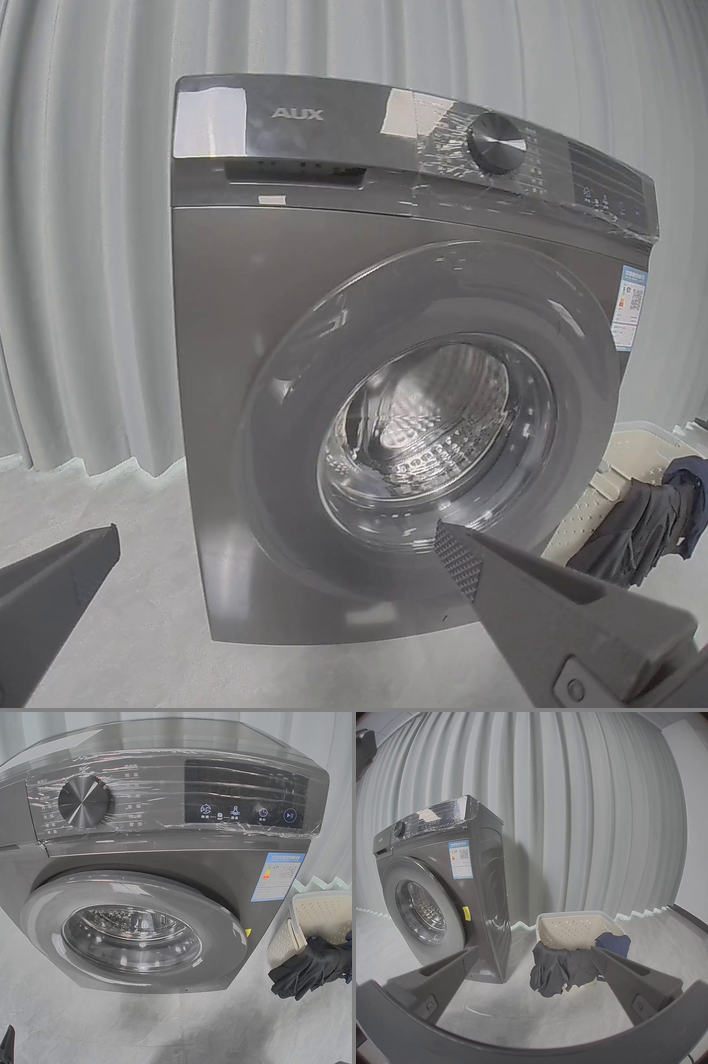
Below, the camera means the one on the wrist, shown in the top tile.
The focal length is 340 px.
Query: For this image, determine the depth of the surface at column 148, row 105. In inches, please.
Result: Approx. 23.5 inches.
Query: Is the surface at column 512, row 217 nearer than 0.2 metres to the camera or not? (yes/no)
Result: No.
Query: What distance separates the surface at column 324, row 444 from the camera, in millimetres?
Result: Approx. 347 millimetres.
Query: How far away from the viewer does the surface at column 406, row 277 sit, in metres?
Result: Approx. 0.296 metres.
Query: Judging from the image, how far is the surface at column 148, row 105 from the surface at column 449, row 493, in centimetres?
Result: Approx. 102.6 centimetres.
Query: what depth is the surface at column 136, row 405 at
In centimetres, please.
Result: Approx. 79.7 centimetres.
